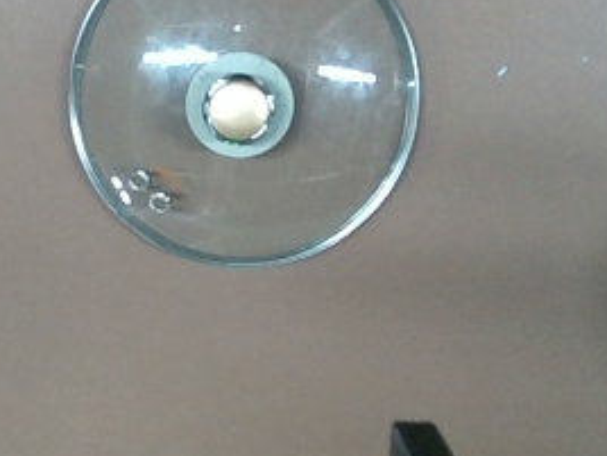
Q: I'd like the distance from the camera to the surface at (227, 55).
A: 56.5 centimetres
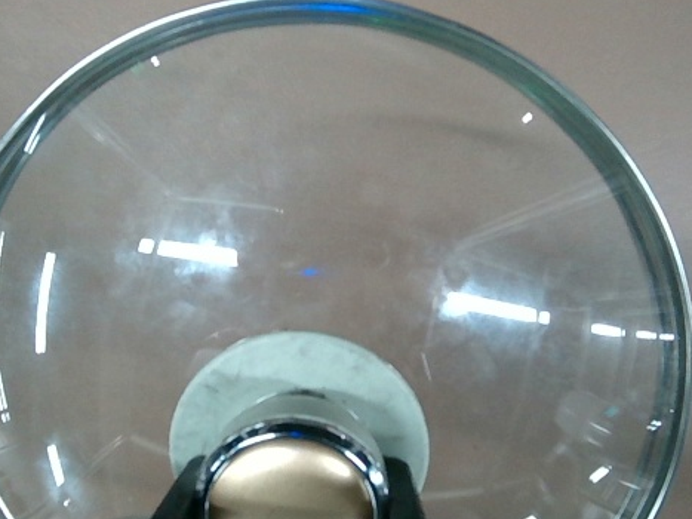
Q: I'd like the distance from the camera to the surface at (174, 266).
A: 27.8 centimetres
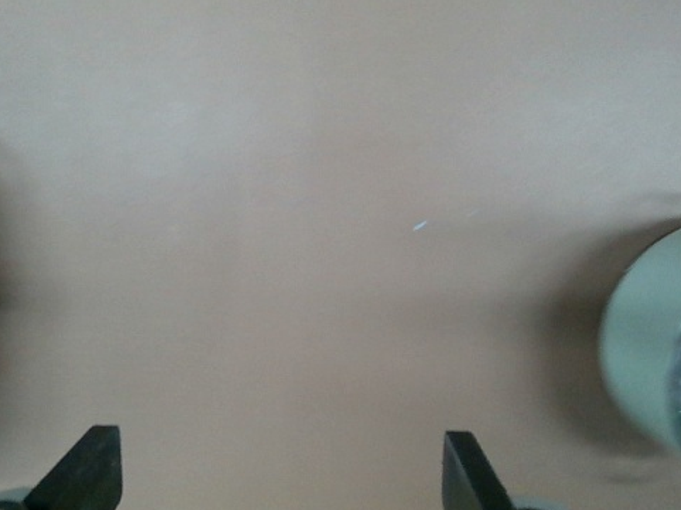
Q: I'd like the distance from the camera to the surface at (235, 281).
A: 58.3 centimetres
